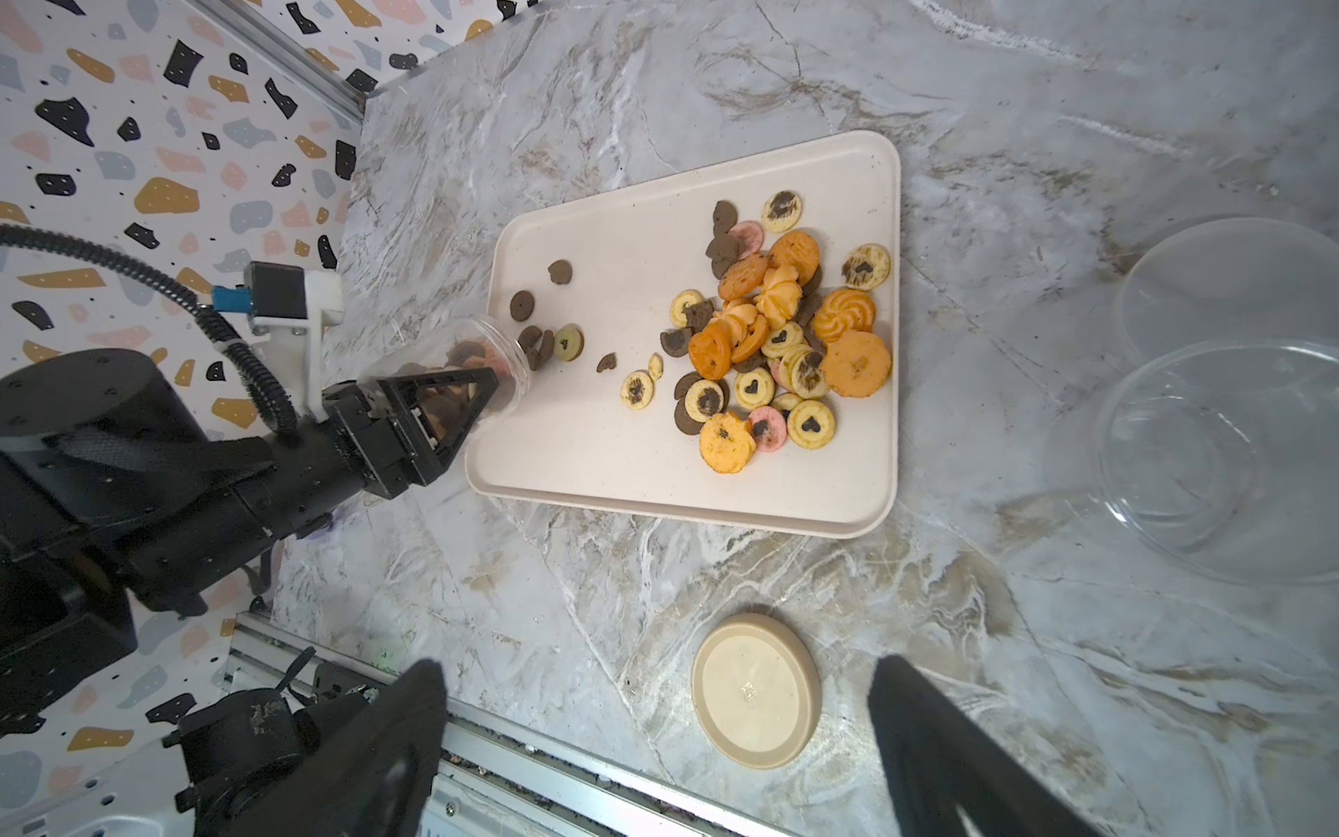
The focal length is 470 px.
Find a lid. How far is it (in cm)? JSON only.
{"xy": [757, 687], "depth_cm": 29.7}
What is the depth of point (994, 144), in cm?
30.5
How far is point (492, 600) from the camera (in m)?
0.433
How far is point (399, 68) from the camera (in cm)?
69.2
